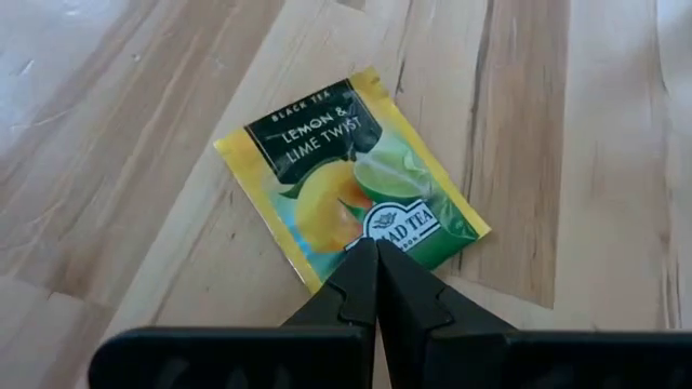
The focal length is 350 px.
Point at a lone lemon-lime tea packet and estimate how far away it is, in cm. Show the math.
Location: (351, 177)
Edges: (275, 237), (423, 142)
Span in the image = sqrt((423 - 275)^2 + (237 - 142)^2) = 176 px
Actual span ≈ 6.0 cm
Distance = focal length * actual span / span in the image = 350 * 6.0 / 176 = 11.9 cm
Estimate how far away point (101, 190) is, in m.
0.101
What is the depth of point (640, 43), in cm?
16.5
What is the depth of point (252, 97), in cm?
12.0
